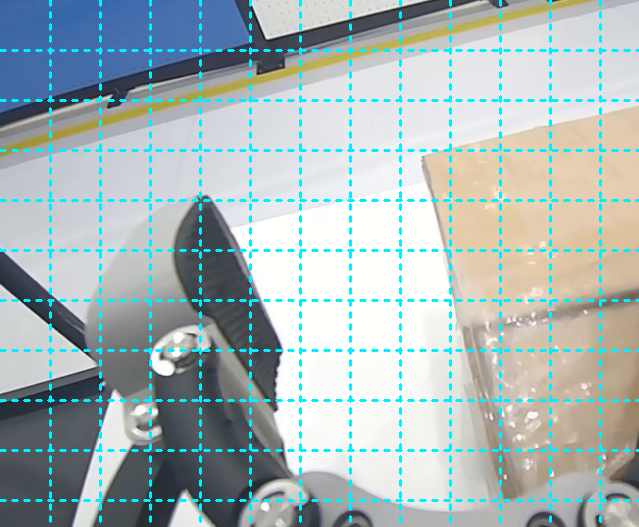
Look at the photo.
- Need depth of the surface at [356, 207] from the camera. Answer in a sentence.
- I'd say 0.464 metres.
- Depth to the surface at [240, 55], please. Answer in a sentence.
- It's about 2.182 metres away.
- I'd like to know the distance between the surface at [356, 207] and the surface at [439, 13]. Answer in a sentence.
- The distance is about 2.135 metres.
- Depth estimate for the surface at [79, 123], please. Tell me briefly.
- 2.308 metres from the camera.
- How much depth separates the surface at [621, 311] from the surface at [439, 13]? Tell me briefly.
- 2.019 metres farther.
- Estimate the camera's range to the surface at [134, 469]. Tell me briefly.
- Maybe 0.092 metres.
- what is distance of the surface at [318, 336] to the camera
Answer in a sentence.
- The surface at [318, 336] sits about 0.381 metres away.
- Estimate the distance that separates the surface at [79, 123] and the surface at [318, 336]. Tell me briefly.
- About 2.307 metres.
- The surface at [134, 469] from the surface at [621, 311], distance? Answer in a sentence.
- It comes to 0.128 metres.
